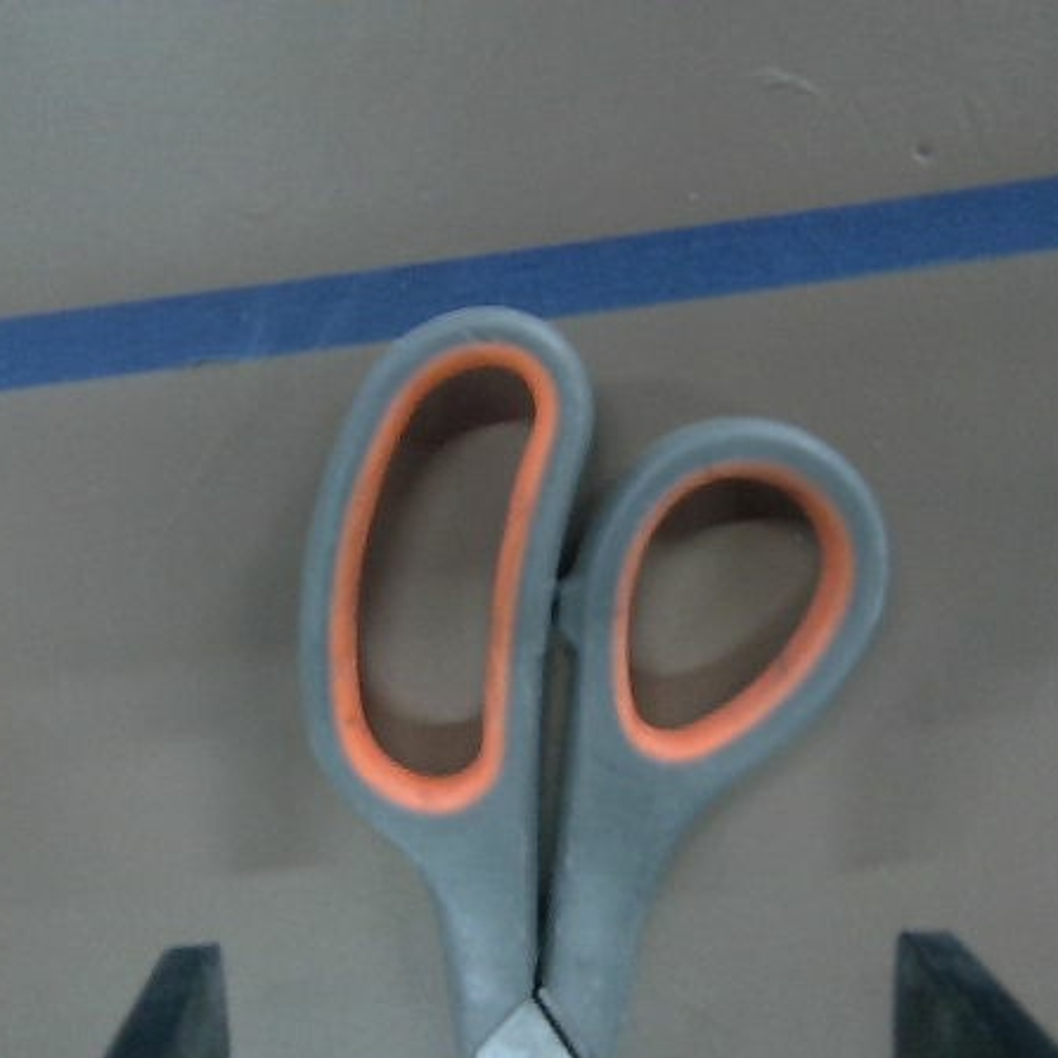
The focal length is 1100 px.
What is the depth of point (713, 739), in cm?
15.3
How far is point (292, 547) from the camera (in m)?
0.158
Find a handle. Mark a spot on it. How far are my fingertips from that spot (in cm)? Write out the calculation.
Where the fingertips would meet: pixel (553, 968), depth ≈ 16.0 cm
Handle: pixel (462, 827), depth ≈ 15.3 cm
Forward = object depth − fingertip depth = 15.3 − 16.0 = -0.7 cm
Right of the fingertips ≈ -1.3 cm
Down from the fingertips ≈ -2.2 cm
Total distance = √(forward² + right² + down²) = √((-0.7)² + (-1.3)² + (-2.2)²) = 2.6 cm
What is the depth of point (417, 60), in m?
0.151
